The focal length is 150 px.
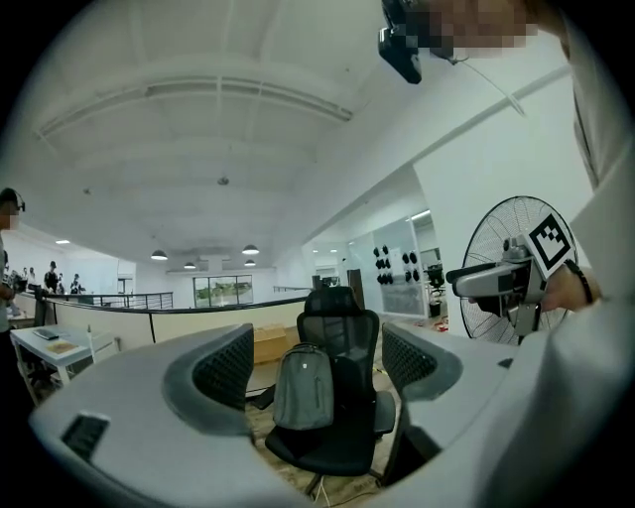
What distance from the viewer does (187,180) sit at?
2436mm

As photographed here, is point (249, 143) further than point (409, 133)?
Yes

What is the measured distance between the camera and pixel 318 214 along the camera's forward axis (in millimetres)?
2741

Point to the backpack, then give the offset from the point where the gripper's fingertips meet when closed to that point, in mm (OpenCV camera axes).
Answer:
(305, 387), offset (-79, 653, 507)

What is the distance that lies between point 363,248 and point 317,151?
3.012m

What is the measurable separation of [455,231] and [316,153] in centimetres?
280.9

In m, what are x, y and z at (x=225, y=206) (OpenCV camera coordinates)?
(-2.653, -1.287, 3.764)

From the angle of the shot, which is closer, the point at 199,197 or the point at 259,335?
the point at 259,335

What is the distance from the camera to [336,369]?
0.725 meters

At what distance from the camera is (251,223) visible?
5.035 meters

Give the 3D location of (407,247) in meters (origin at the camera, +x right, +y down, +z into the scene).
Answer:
(2.075, -0.103, 3.207)

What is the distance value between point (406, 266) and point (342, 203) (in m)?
2.302

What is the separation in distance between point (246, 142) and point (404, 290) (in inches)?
178.97

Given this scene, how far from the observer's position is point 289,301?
154.8 centimetres

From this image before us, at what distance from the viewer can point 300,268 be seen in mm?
4632

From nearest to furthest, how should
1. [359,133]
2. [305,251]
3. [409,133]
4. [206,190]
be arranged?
[409,133], [359,133], [206,190], [305,251]

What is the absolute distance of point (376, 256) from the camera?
4027 mm

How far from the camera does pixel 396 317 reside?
10.860 ft
